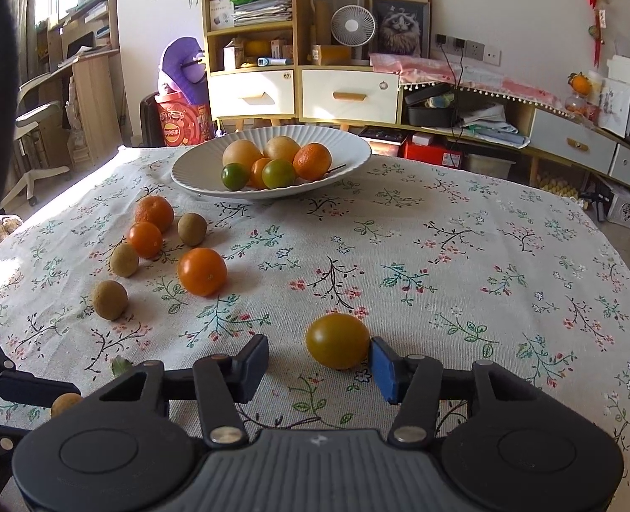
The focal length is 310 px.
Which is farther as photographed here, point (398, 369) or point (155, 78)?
point (155, 78)

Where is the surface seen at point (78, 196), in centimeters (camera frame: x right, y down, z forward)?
(-33.7, -9.0, 34.4)

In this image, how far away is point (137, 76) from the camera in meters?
1.354

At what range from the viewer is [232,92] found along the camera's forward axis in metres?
1.100

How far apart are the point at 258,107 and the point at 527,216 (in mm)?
1101

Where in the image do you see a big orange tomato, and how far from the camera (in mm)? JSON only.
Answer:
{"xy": [203, 271], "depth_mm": 185}

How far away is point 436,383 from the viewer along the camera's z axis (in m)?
0.077

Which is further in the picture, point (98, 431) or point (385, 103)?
point (385, 103)

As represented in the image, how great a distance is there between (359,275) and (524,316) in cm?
12.0

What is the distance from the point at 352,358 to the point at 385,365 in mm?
38

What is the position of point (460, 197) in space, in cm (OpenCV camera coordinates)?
(16.0, -6.6, 31.2)

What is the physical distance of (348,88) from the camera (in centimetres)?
101.8

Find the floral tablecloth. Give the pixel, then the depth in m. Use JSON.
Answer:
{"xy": [466, 259], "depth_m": 0.224}

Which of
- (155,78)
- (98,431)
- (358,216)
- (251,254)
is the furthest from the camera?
(155,78)

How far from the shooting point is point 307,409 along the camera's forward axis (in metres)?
0.132

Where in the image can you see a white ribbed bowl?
[354,154]

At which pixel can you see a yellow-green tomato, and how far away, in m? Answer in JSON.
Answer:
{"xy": [338, 341], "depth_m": 0.141}

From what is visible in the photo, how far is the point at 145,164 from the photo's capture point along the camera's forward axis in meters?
0.406

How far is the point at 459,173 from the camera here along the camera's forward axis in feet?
1.183

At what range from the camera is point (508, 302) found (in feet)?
0.607

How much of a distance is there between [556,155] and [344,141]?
3.707 feet
